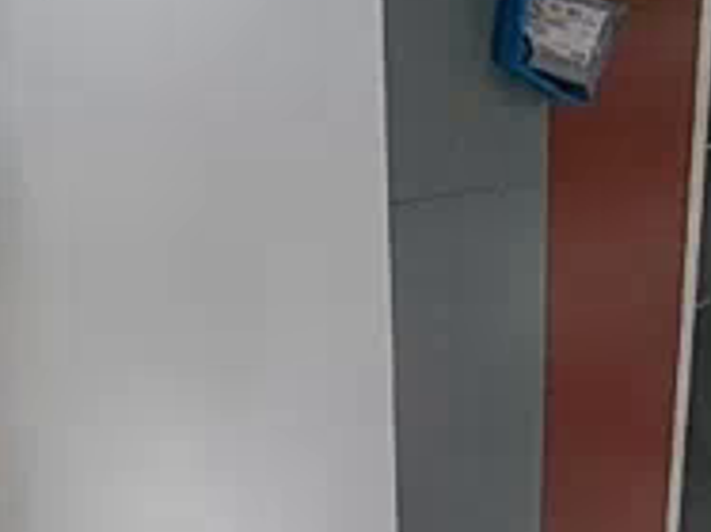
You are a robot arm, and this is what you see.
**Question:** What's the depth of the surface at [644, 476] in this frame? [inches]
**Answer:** Close to 104.8 in.

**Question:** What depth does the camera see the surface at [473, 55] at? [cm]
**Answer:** Around 178.4 cm.

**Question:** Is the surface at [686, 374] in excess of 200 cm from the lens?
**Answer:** yes

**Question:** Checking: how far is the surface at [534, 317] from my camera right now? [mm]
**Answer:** That's 2070 mm.

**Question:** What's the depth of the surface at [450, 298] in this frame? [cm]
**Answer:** 180.4 cm.

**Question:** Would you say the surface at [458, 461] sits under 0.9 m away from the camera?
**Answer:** no

